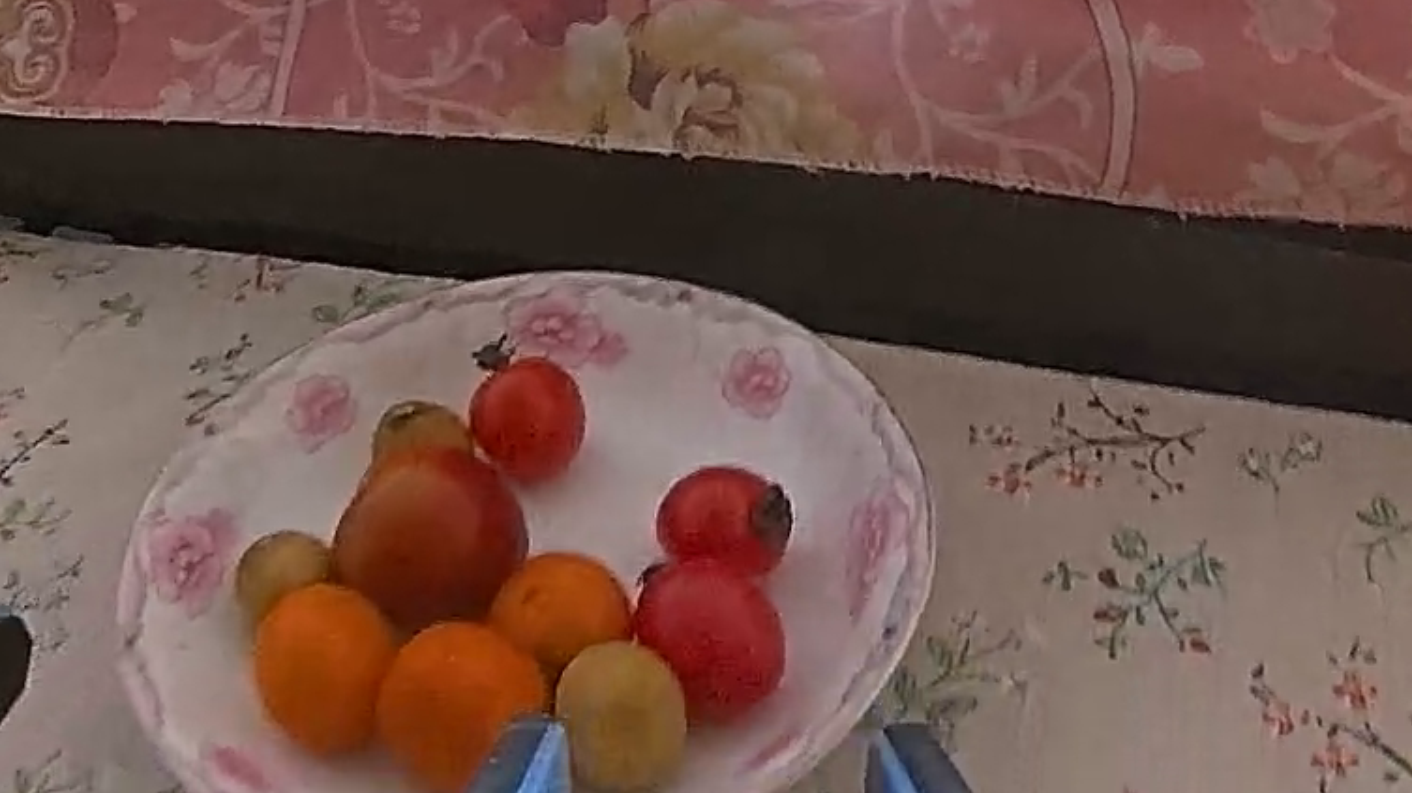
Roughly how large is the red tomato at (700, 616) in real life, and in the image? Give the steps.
Physical span ≈ 3.5 cm
Endpoints: (662, 563), (761, 700)
Apparent span = √((761 - 662)² + (700 - 563)²) = 169 px
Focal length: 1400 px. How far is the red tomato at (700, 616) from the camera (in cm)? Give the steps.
Distance = focal length × physical span / apparent span = 1400 × 3.5 / 169 = 29.0 cm
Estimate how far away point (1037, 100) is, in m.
0.337
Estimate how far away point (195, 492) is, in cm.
32.1
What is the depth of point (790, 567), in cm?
31.7
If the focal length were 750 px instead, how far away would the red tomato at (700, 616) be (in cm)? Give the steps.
Distance = focal length × physical span / apparent span = 750 × 3.5 / 169 = 15.5 cm
